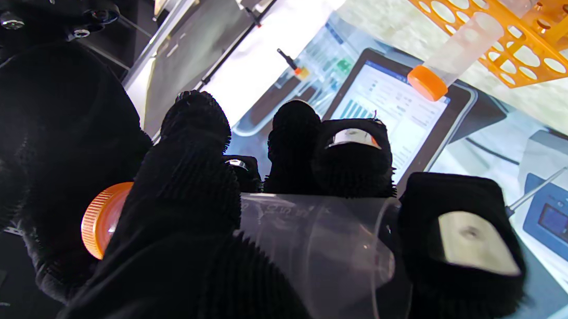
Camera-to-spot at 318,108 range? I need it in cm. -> Approximately 97.0 cm
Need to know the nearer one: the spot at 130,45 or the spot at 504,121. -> The spot at 504,121
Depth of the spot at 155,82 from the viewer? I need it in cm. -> Approximately 212.8 cm
